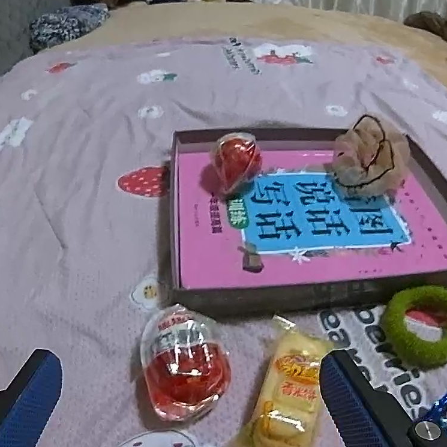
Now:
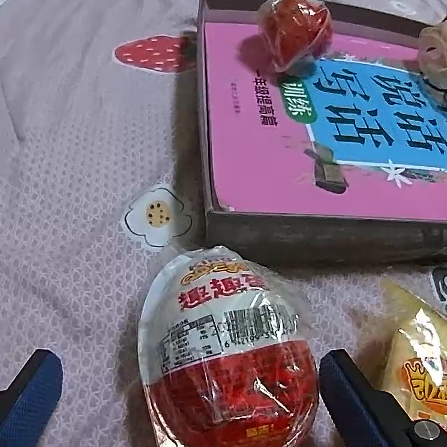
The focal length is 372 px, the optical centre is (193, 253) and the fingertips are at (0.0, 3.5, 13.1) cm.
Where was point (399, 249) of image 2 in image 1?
[297, 302]
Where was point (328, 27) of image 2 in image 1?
[257, 157]
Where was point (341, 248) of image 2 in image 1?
[256, 304]
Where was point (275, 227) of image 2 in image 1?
[215, 295]
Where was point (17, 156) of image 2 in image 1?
[63, 258]
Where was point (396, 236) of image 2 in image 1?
[294, 294]
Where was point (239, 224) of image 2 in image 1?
[192, 295]
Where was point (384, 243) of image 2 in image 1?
[285, 299]
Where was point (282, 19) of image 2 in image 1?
[225, 157]
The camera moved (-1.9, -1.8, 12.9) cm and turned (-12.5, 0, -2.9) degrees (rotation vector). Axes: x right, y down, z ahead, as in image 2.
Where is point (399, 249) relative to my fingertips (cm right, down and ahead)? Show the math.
Same point in image 1: (297, 302)
Lens distortion: too large to triangulate
Depth by eye ~ 14.7 cm
Right of the camera ~ 9.1 cm
Down from the camera ~ -0.1 cm
Offset = (right, down, depth) - fingertips = (9.1, -0.1, 14.7) - (0.0, 3.5, 13.1) = (9.1, -3.6, 1.6) cm
Between the fingers? no
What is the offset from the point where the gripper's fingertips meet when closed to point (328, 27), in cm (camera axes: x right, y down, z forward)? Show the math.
Same point in image 1: (257, 157)
Lens distortion: too large to triangulate
Depth by eye ~ 20.1 cm
Right of the camera ~ 8.9 cm
Down from the camera ~ -14.9 cm
Offset = (right, down, depth) - fingertips = (8.9, -14.9, 20.1) - (0.0, 3.5, 13.1) = (8.9, -18.4, 7.0) cm
Between the fingers? no
